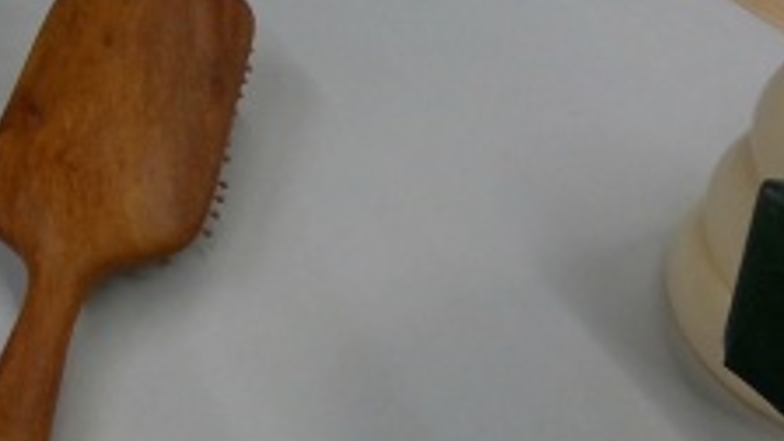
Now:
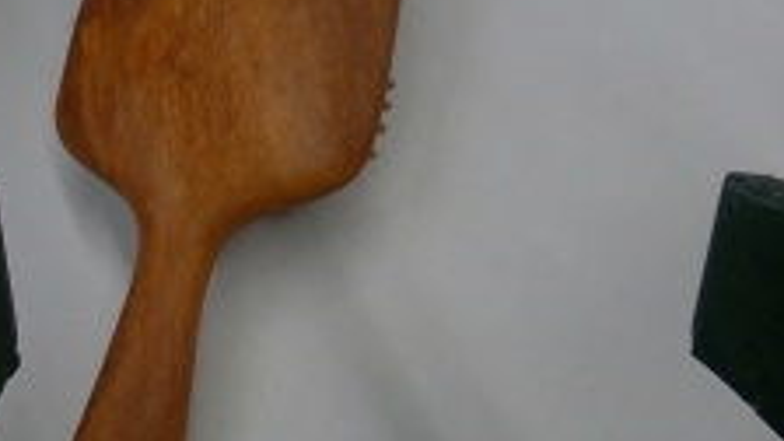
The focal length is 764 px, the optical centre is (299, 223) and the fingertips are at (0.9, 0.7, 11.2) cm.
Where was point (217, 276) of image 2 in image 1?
[85, 312]
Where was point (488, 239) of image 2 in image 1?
[293, 296]
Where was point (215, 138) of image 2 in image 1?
[88, 211]
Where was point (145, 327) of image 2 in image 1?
[26, 342]
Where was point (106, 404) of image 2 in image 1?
out of view
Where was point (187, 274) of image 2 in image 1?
[61, 306]
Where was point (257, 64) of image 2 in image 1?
[122, 163]
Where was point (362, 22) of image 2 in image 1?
[200, 138]
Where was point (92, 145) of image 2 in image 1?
out of view
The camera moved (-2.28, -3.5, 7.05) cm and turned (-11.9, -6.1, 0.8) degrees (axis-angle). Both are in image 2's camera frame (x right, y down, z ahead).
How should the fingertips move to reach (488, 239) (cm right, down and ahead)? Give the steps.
Match in image 1: (293, 296)
Lens distortion: small
Without the rotation = (293, 296) rotated by (11.9, 6.1, -0.8) degrees = (375, 136)
Shift in x = 375 − 488 = -113 px
Pixels from centre = 375 − 299 = 76 px
Depth = (focal length × move right − pixels from centre × move ahead) / shift = (764 × (-2.28) − 76 × 7.05) / (-113) = (-1741.92 − 535.8) / (-113) = -2277.72 / (-113) = 20.2 cm
Right of the camera = (x − centre x) × depth / focal length = (488 − 299) × 20.2 / 764 = 5.0 cm
Down from the camera = (y − centre y) × depth / focal length = (239 − 223) × 20.2 / 764 = 0.4 cm
Offset = (right, down, depth) − fingertips = (5.0, 0.4, 20.2) − (0.9, 0.7, 11.2) = (4.1, -0.3, 9.0) cm
Between the fingers? no
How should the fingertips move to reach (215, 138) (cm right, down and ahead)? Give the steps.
Match in image 1: (88, 211)
Lens distortion: small
Without the rotation = (88, 211) rotated by (11.9, 6.1, -0.8) degrees = (168, 54)
Shift in y = 54 − 138 = -84 px
Pixels from centre = 54 − 223 = -169 px
Depth = (focal length × move down − pixels from centre × move ahead) / shift = (764 × (-3.5) − (-169) × 7.05) / (-84) = (-2674 − (-1191.45)) / (-84) = -1482.55 / (-84) = 17.6 cm
Right of the camera = (x − centre x) × depth / focal length = (215 − 299) × 17.6 / 764 = -1.9 cm
Down from the camera = (y − centre y) × depth / focal length = (138 − 223) × 17.6 / 764 = -2.0 cm
Offset = (right, down, depth) − fingertips = (-1.9, -2.0, 17.6) − (0.9, 0.7, 11.2) = (-2.8, -2.7, 6.4) cm
Between the fingers? no
